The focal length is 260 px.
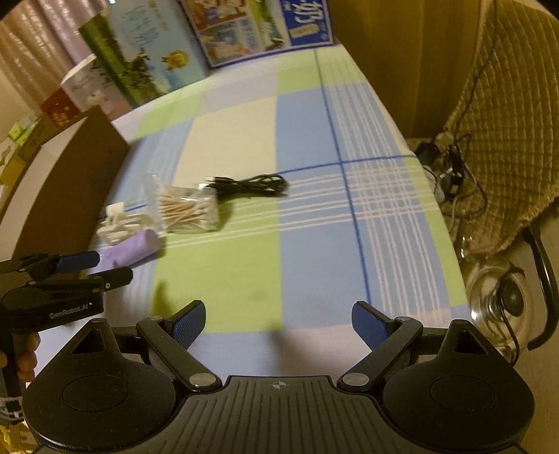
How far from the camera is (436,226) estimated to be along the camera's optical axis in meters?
0.221

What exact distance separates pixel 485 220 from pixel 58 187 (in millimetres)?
879

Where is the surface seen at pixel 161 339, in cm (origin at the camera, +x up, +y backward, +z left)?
(-3.2, -7.6, 3.9)

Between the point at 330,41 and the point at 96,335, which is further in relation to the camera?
the point at 330,41

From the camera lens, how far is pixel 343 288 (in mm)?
218

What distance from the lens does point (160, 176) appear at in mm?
348

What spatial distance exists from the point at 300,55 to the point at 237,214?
0.388 m

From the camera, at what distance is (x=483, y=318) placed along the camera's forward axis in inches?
11.46

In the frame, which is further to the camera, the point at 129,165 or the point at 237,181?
the point at 129,165

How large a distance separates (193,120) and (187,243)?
24.5 cm

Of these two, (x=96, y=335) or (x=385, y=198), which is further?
(x=385, y=198)

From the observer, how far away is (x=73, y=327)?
0.263 m

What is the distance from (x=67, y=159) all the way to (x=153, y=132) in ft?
0.588

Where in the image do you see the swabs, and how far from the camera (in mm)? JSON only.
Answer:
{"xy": [185, 210], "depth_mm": 270}

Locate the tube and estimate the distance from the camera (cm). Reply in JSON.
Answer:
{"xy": [133, 248], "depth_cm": 26.6}

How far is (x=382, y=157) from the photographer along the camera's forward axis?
0.272m

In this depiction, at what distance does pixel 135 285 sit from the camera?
0.271m

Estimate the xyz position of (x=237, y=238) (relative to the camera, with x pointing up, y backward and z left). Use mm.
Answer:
(4, -268, 43)

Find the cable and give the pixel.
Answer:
(252, 183)

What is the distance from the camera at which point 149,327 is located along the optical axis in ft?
0.272
